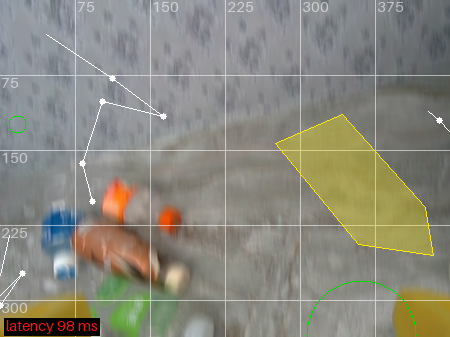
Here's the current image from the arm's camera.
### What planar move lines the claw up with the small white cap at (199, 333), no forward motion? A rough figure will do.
Left 41 mm, down 193 mm.

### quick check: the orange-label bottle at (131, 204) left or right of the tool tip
Left.

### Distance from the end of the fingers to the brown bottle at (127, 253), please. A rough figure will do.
323 mm.

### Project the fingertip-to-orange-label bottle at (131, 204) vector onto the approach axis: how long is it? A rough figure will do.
316 mm.

